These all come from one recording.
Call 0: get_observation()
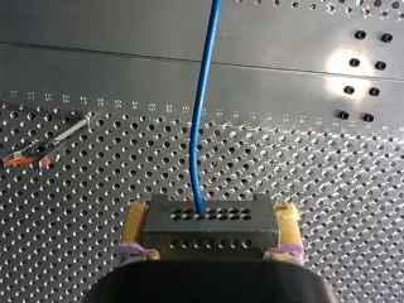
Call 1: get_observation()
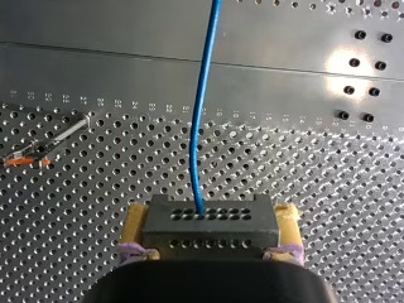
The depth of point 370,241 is 49.9 centimetres.
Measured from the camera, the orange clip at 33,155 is 31.6 centimetres away.
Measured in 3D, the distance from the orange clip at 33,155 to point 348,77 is 34.4 centimetres.
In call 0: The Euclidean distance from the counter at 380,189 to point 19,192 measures 45.6 centimetres.
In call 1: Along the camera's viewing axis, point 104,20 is 42.4 centimetres out.
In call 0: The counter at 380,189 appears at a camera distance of 47.9 centimetres.
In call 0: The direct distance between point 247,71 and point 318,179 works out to 16.4 centimetres.
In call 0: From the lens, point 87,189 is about 47.9 centimetres away.
